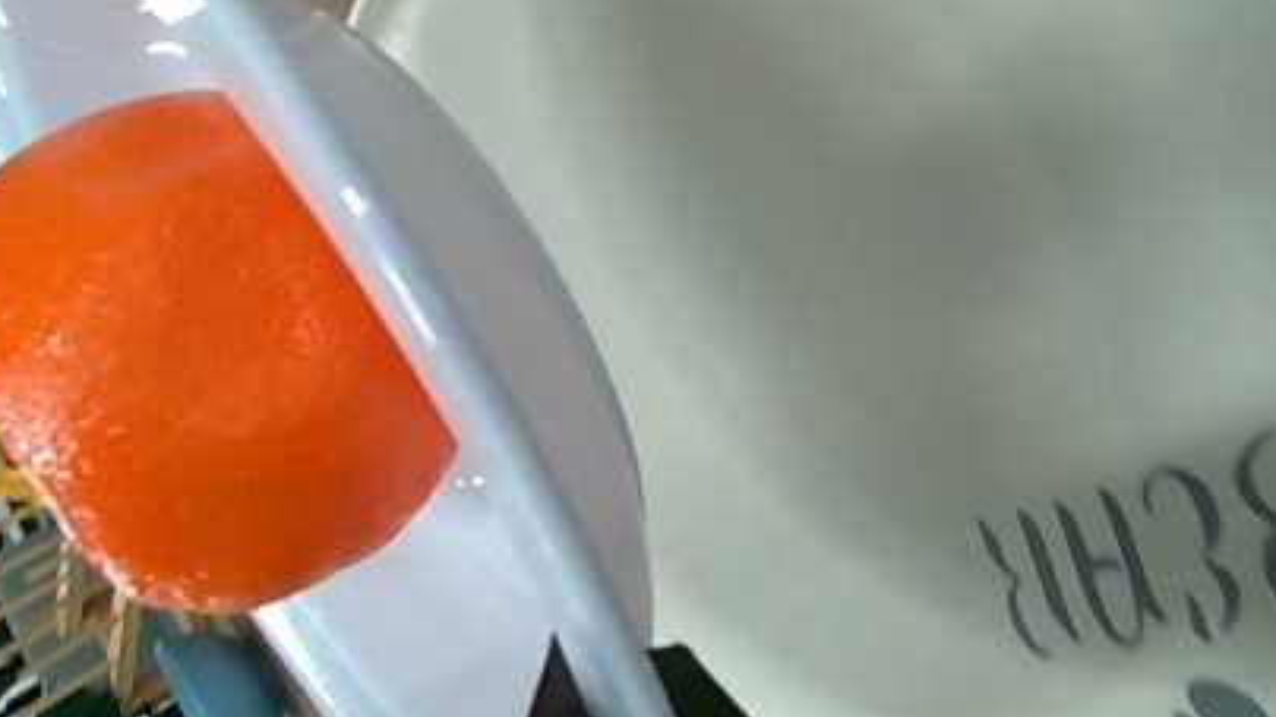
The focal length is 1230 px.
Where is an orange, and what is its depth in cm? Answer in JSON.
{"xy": [178, 355], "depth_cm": 14.4}
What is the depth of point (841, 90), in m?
0.218
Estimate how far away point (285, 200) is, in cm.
15.0
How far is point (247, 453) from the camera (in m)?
0.146
